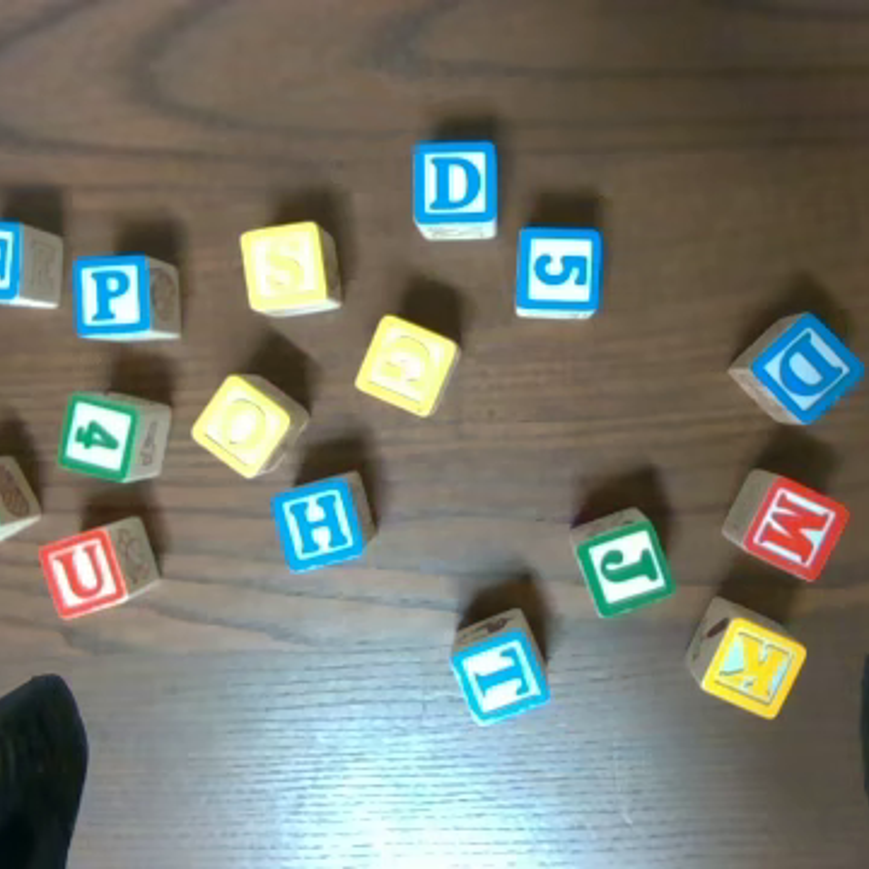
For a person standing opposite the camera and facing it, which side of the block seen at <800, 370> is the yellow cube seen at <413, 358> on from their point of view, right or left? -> right
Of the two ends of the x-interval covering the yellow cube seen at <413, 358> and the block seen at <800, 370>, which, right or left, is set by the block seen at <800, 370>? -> right
